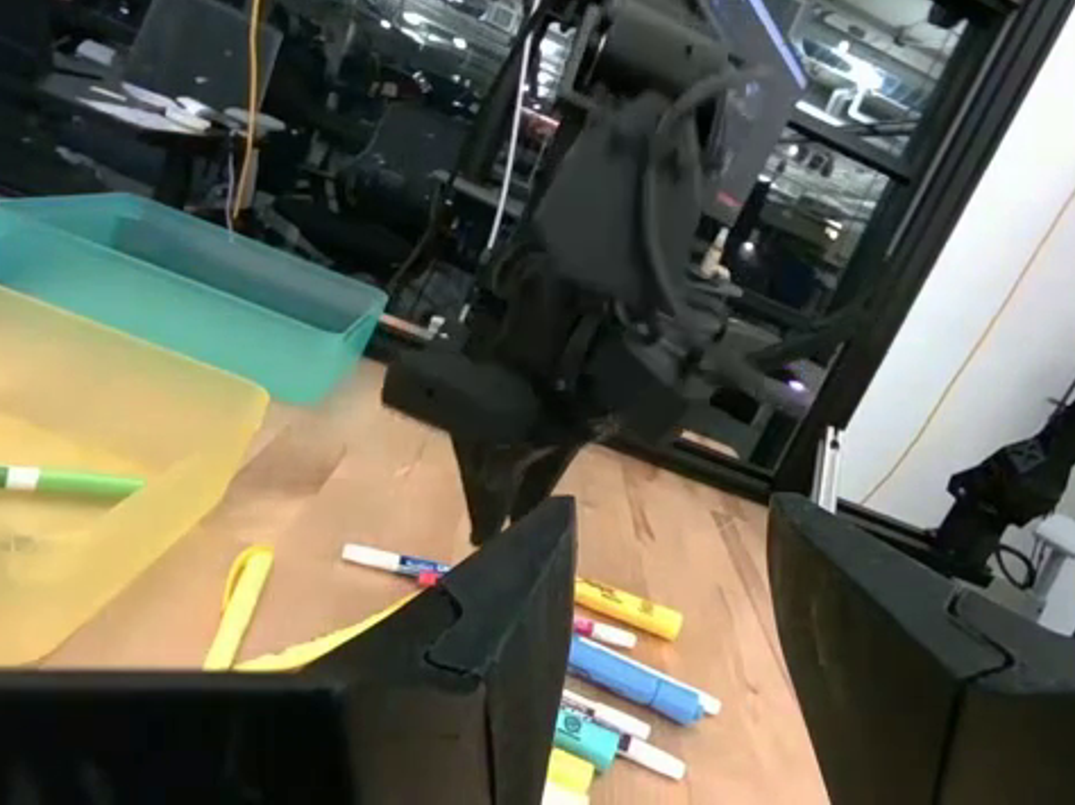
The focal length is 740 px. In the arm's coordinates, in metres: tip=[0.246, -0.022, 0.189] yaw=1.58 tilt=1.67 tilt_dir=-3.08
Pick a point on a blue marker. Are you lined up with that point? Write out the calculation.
Blue marker: pixel (604, 667)
Spot straight below the gripper: below the image
Offset right in the image ≈ 0.066 m
Offset up in the image ≈ 0.254 m
Image right, in the arm's axes = (cos(yaw), sin(yaw)) = (cos(1.58), sin(1.58)) = (-0.009, 1.000)
Image up, in the arm's axes = (-sin(yaw), cos(yaw)) = (-1.000, -0.009)
Move = offset right × image right + offset up × image up = 0.066 × (-0.009, 1.000) + 0.254 × (-1.000, -0.009) = (-0.255, 0.064) m
New position = tip + move = (0.246, -0.022) + (-0.255, 0.064) = (-0.009, 0.042) m
Distance to move = √((-0.255)² + 0.064²) = 0.263 m
Lined up (within 0.02 m)? 0.263 ≥ 0.02, so no
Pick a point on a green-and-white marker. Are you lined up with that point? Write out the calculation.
Green-and-white marker: pixel (44, 479)
Spot straight below the gripper: below the image
Offset right in the image ≈ -0.233 m
Offset up in the image ≈ 0.236 m
Image right, in the arm's axes = (cos(yaw), sin(yaw)) = (cos(1.58), sin(1.58)) = (-0.009, 1.000)
Image up, in the arm's axes = (-sin(yaw), cos(yaw)) = (-1.000, -0.009)
Move = offset right × image right + offset up × image up = -0.233 × (-0.009, 1.000) + 0.236 × (-1.000, -0.009) = (-0.234, -0.235) m
New position = tip + move = (0.246, -0.022) + (-0.234, -0.235) = (0.012, -0.257) m
Distance to move = √((-0.234)² + (-0.235)²) = 0.332 m
Lined up (within 0.02 m)? 0.332 ≥ 0.02, so no
